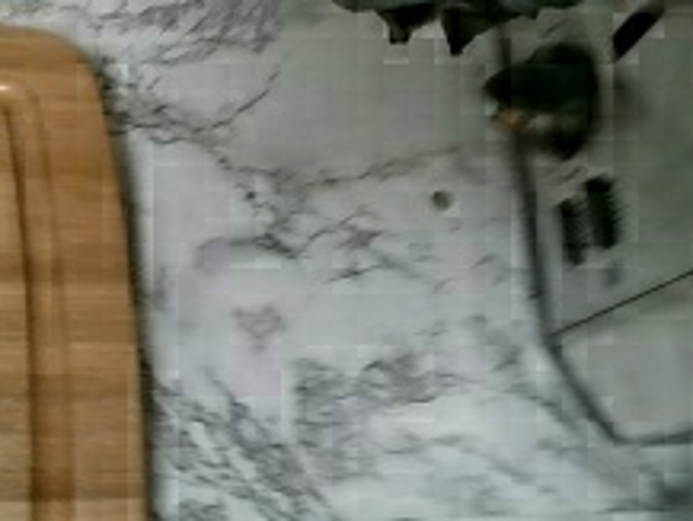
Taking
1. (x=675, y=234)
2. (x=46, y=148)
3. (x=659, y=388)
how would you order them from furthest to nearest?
1. (x=46, y=148)
2. (x=659, y=388)
3. (x=675, y=234)

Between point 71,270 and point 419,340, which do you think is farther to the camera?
point 419,340

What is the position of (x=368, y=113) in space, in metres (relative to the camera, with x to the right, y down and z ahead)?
(0.007, -0.043, 0.291)

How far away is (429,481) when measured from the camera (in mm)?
265

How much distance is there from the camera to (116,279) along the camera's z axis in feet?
0.800

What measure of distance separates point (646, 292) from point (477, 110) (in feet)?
0.338

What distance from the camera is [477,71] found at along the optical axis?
0.301 m

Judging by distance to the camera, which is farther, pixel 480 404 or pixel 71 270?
pixel 480 404

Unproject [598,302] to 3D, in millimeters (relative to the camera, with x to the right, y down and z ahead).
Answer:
(56, 9, 229)

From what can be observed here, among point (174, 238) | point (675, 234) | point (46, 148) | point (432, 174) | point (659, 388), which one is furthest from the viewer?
point (432, 174)

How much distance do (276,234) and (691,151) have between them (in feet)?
0.388

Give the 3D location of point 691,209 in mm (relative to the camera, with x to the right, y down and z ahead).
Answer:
(65, -10, 195)

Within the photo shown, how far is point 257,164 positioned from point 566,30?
0.303 feet

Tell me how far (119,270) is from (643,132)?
0.416 feet

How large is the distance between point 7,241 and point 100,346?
3.6 centimetres

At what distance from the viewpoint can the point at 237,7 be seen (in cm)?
29.2

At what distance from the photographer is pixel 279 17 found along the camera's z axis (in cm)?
29.4

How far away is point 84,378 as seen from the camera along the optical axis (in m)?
0.236

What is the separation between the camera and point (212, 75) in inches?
11.21

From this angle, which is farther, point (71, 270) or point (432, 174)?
point (432, 174)

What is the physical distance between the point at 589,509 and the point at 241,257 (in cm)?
11.4

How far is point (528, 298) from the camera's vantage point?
0.933ft

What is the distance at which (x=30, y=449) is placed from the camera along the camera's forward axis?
230mm
